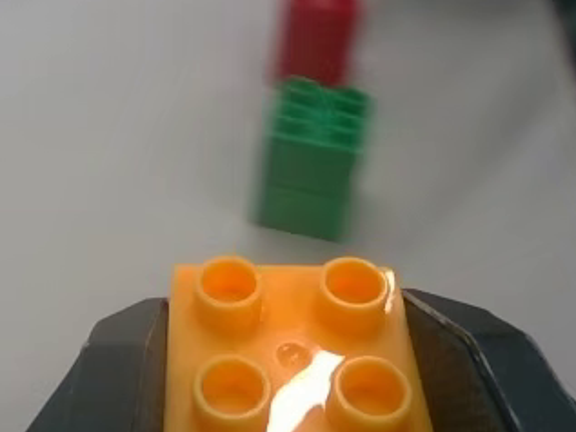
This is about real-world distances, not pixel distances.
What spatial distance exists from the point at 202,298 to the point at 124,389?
0.02 metres

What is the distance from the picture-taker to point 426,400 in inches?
3.38

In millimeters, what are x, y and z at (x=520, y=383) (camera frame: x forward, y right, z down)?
(72, 23, 17)

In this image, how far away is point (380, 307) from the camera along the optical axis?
8.9 centimetres

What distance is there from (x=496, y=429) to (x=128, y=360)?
0.121 ft

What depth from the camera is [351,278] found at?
3.62 inches

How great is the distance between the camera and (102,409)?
66 millimetres

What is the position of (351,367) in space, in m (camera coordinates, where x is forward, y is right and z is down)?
(0.081, 0.007, 0.017)

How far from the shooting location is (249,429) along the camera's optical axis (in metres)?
0.07

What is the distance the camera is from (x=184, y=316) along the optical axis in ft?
0.29

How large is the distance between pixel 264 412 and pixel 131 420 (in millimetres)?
16

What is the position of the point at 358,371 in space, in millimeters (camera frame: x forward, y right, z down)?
(82, 8, 18)

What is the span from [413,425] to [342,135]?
0.14 m

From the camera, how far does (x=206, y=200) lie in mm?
234

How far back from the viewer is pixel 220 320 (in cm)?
8.6

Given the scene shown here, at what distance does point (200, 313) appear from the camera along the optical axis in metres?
0.09
